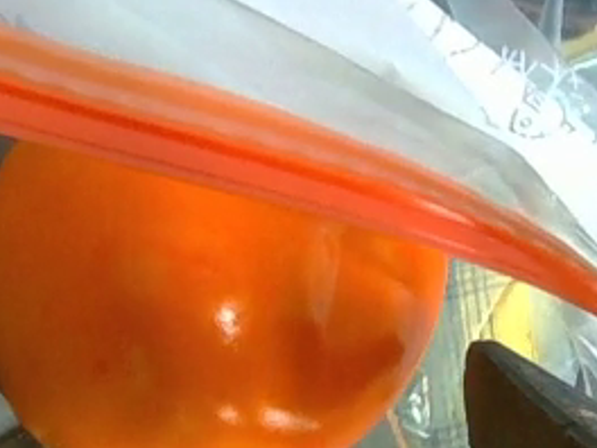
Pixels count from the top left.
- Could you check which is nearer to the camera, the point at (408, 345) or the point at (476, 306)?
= point at (408, 345)
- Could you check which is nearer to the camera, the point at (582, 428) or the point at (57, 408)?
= point at (582, 428)
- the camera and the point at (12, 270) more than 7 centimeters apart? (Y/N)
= Y
